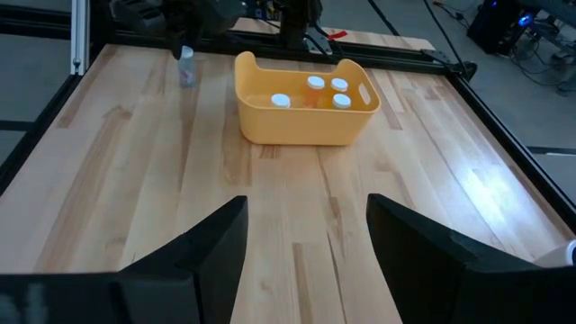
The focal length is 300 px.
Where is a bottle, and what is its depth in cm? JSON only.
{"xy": [186, 67], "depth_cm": 47.4}
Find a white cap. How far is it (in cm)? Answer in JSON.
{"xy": [343, 103], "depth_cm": 42.2}
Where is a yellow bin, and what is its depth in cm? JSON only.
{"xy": [297, 125], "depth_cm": 39.3}
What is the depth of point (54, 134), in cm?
38.3
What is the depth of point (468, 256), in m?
0.06
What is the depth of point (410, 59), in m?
0.68
